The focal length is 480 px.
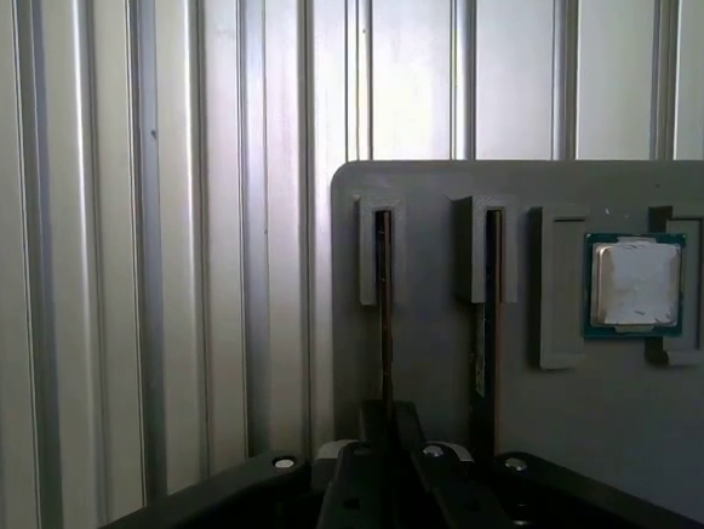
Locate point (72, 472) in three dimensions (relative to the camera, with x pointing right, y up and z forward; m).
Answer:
(-0.107, -0.079, 0.180)

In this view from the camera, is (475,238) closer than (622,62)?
Yes

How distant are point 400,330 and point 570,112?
104mm

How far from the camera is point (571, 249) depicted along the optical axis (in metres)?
0.17

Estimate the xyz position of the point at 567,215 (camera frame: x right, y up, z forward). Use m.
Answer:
(0.075, 0.017, 0.166)

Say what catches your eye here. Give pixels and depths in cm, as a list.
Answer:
- ram (383, 318): 16.7 cm
- processor chip (634, 285): 16.4 cm

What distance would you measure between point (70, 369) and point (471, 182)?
164mm

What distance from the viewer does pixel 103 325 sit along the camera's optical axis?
0.584ft

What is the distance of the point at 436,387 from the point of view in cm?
17.4

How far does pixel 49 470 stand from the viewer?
180 millimetres

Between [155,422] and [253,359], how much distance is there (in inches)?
1.76

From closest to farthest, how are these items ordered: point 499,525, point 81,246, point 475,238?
point 499,525, point 475,238, point 81,246

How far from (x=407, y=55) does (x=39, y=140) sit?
0.456 ft

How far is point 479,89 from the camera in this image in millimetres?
178

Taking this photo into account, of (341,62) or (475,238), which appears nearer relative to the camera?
(475,238)

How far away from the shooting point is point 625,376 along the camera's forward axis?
17.7 centimetres

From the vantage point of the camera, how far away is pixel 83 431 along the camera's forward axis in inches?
7.07

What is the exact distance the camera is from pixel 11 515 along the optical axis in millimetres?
180
